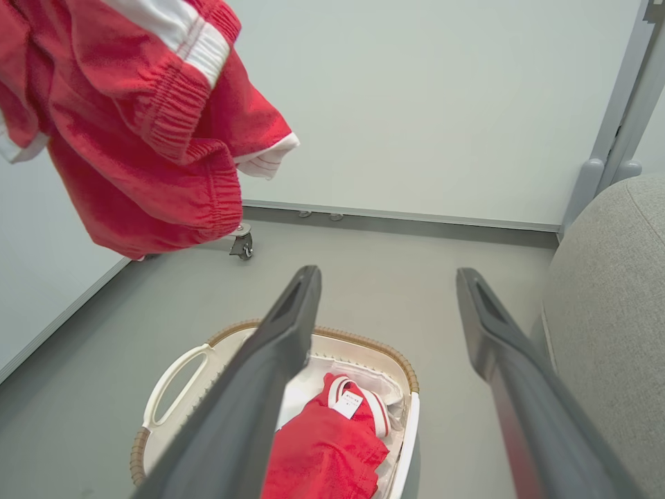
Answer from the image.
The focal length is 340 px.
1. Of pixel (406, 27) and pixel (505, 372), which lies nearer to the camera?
pixel (505, 372)
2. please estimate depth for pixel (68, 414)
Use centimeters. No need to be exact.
60 centimetres
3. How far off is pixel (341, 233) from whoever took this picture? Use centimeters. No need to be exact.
89 centimetres
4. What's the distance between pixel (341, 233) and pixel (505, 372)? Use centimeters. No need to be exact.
82 centimetres
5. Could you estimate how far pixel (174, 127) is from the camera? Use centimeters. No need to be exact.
15 centimetres
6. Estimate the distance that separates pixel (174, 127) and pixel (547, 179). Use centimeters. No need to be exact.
70 centimetres
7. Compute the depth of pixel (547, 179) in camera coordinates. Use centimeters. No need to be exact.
64 centimetres
